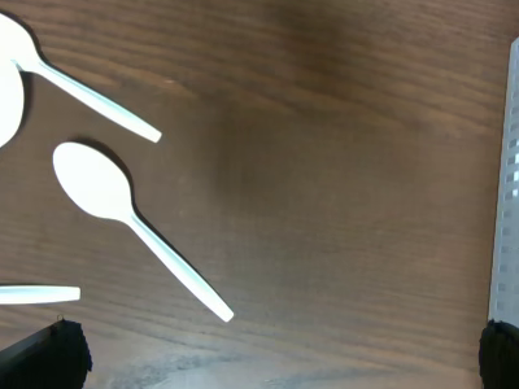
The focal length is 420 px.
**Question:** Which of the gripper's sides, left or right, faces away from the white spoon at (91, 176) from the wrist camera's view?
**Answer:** right

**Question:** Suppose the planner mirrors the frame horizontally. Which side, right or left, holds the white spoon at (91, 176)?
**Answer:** right

